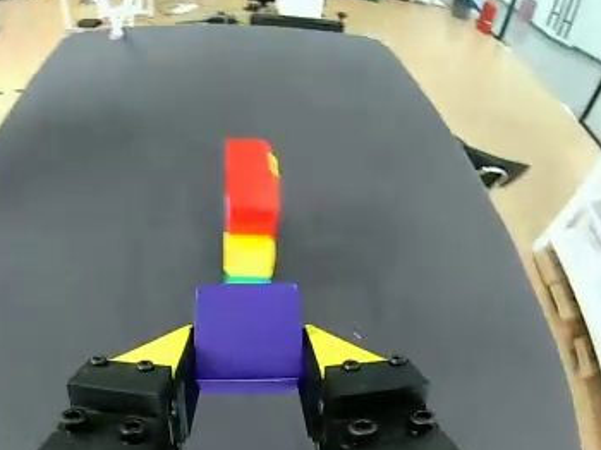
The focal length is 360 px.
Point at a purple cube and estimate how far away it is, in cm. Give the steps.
Pixel: (246, 330)
Edges: (194, 338), (303, 338)
Size in pixels = 303 - 194 = 109 px
True size ≈ 3.3 cm
Distance = focal length * true size / size in pixels = 360 * 3.3 / 109 = 10.9 cm
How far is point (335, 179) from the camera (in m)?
0.400
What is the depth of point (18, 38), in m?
2.392
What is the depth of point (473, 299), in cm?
30.6
